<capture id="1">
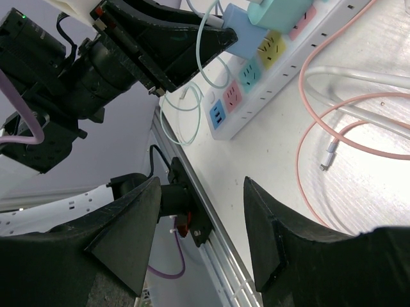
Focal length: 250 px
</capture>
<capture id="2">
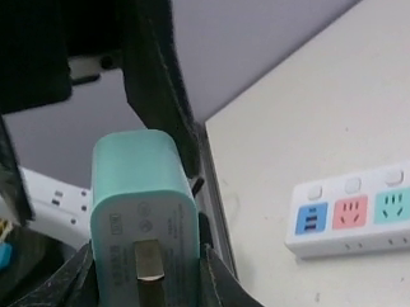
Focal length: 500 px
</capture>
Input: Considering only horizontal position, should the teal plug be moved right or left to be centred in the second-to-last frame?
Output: Left.
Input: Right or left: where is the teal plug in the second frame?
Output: Left.
